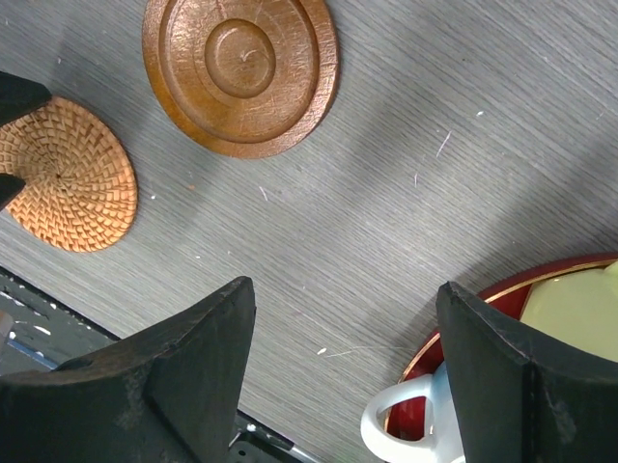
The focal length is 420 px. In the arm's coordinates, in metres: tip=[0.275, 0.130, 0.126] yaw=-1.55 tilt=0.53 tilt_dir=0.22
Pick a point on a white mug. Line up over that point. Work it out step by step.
White mug: pixel (438, 444)
Spot straight below the gripper: (369, 200)
Error right in the image ≈ 0.046 m
Error up in the image ≈ -0.118 m
Image right, in the arm's axes = (cos(yaw), sin(yaw)) = (cos(-1.55), sin(-1.55)) = (0.021, -1.000)
Image up, in the arm's axes = (-sin(yaw), cos(yaw)) = (1.000, 0.021)
Move = error right × image right + error up × image up = 0.046 × (0.021, -1.000) + (-0.118) × (1.000, 0.021) = (-0.117, -0.048) m
Target = tip + move = (0.275, 0.130) + (-0.117, -0.048) = (0.158, 0.082) m
Distance to move = √((-0.117)² + (-0.048)²) = 0.126 m
Lined up before the move (within 0.02 m)? 0.126 ≥ 0.02, so no
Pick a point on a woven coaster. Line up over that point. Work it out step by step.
Woven coaster: pixel (55, 149)
Spot straight below the gripper: (369, 200)
Error right in the image ≈ -0.201 m
Error up in the image ≈ 0.029 m
Image right, in the arm's axes = (cos(yaw), sin(yaw)) = (cos(-1.55), sin(-1.55)) = (0.021, -1.000)
Image up, in the arm's axes = (-sin(yaw), cos(yaw)) = (1.000, 0.021)
Move = error right × image right + error up × image up = -0.201 × (0.021, -1.000) + 0.029 × (1.000, 0.021) = (0.025, 0.202) m
Target = tip + move = (0.275, 0.130) + (0.025, 0.202) = (0.300, 0.332) m
Distance to move = √(0.025² + 0.202²) = 0.204 m
Lined up before the move (within 0.02 m)? 0.204 ≥ 0.02, so no
